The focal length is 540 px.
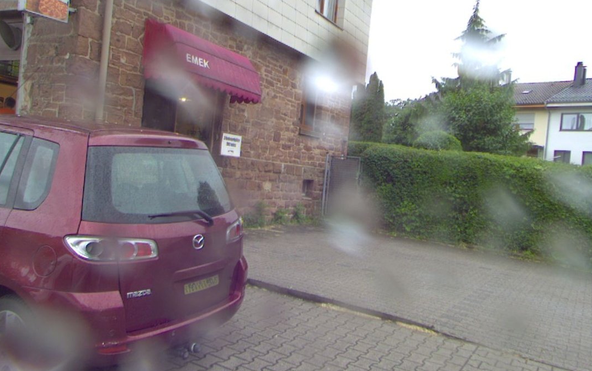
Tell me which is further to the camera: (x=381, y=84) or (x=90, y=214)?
(x=381, y=84)

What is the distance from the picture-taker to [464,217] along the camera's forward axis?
12.3 m

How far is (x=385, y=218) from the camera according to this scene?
13113mm

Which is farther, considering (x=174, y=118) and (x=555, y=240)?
(x=555, y=240)

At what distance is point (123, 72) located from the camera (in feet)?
26.7

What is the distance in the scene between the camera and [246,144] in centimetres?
1115

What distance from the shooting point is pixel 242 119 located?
35.9 feet

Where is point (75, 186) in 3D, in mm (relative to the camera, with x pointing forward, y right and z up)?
(2871, -1160, -5)

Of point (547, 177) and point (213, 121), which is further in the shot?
point (547, 177)

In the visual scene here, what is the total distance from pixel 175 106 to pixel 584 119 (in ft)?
123

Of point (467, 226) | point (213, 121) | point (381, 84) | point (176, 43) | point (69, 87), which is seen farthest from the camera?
point (381, 84)

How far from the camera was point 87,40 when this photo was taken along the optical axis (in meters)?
7.54

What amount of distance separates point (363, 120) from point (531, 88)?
16402mm

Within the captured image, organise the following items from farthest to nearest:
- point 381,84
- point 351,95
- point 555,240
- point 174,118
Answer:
point 381,84, point 351,95, point 555,240, point 174,118

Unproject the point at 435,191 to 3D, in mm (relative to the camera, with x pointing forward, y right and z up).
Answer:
(12589, 3220, -128)

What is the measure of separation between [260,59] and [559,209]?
6.94 metres

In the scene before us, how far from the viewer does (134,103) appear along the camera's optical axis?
8394 mm

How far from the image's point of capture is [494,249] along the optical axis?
39.3 feet

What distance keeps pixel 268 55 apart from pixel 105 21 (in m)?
4.43

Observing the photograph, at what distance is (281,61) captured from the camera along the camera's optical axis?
12.1m

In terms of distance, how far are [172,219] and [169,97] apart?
6.63 metres

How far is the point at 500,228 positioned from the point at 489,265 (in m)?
2.17

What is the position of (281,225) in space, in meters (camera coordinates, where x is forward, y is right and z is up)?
(12.28, -0.32, -0.87)
